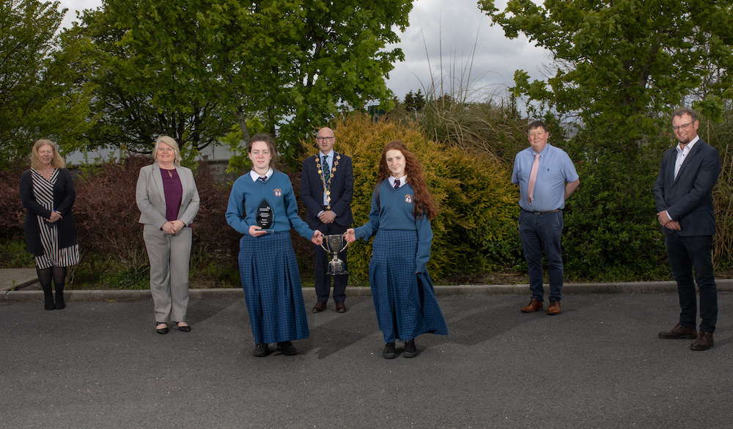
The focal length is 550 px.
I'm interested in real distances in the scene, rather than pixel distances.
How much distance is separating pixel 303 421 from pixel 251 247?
1718mm

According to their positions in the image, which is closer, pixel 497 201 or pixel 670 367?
pixel 670 367

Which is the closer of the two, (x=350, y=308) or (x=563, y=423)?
(x=563, y=423)

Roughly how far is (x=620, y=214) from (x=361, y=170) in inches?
149

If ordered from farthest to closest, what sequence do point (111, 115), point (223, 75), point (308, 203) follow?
point (111, 115) > point (223, 75) > point (308, 203)

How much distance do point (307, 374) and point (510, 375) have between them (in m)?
1.63

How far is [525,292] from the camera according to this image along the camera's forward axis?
729 cm

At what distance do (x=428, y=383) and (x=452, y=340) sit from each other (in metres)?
1.16

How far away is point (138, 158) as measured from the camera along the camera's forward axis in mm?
8883

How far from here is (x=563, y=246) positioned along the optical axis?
7.64 metres

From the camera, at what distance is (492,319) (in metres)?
6.05

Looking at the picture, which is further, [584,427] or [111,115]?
[111,115]

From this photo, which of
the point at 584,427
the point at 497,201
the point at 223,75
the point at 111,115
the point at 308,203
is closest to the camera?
the point at 584,427

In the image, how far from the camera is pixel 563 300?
6.84 m

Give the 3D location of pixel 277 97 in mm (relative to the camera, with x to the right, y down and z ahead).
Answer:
(-1688, -2209, 10430)

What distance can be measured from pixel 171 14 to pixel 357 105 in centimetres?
377

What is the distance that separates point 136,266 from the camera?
26.7 ft

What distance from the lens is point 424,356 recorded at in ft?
16.0

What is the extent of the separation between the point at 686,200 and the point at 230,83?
27.4 feet

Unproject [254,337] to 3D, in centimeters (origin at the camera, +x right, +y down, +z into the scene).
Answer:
(-99, 109, 485)

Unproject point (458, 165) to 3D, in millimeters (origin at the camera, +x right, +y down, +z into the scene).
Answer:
(1375, -734, 8227)

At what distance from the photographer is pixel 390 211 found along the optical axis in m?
4.79

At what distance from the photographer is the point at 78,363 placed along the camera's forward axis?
4.89 m
